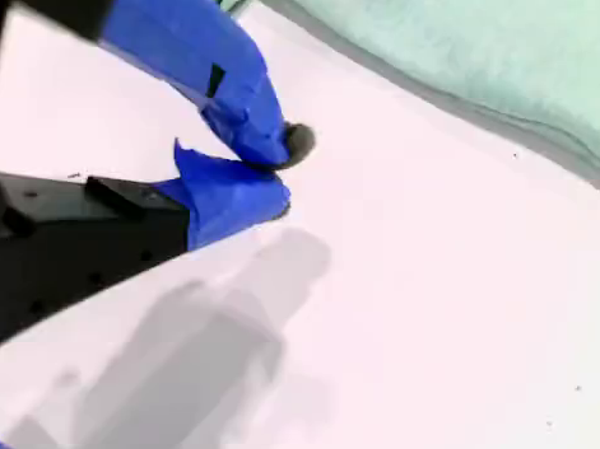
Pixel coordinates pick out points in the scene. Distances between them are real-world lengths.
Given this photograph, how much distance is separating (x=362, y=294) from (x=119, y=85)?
0.414 feet

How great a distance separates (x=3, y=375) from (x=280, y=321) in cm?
10.2

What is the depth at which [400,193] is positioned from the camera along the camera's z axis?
5.75 inches

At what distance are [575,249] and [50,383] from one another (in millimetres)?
163

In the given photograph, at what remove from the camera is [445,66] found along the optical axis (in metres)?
0.151

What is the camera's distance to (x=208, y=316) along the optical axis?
0.154 meters

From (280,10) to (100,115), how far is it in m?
0.079

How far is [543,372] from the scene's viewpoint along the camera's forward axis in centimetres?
12.2

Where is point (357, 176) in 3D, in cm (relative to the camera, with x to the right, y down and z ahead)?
(1.7, -1.5, 15.2)

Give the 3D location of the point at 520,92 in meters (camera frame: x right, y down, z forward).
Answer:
(0.063, -0.038, 0.142)

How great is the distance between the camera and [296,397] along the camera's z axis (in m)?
0.138

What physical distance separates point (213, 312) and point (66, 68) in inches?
5.00

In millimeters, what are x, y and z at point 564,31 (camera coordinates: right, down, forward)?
(75, -55, 141)

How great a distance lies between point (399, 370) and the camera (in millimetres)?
131

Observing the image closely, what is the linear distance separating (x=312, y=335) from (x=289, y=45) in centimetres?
10.1

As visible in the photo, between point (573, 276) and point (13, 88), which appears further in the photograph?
point (13, 88)

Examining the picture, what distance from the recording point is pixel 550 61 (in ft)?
0.466

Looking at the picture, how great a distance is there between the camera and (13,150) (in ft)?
0.660

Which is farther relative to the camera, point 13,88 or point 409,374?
point 13,88

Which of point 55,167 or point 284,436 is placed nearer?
point 284,436

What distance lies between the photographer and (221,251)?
0.160 meters
